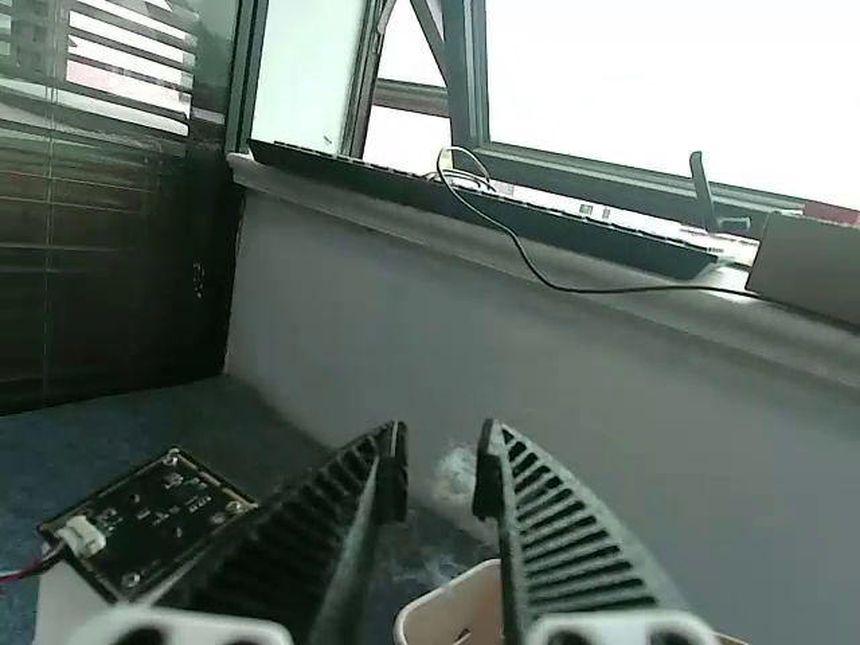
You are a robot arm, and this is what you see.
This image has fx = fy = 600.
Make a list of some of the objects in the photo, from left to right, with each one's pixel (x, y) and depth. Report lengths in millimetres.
1. black circuit board: [159, 516]; 149 mm
2. beige plastic container: [468, 609]; 253 mm

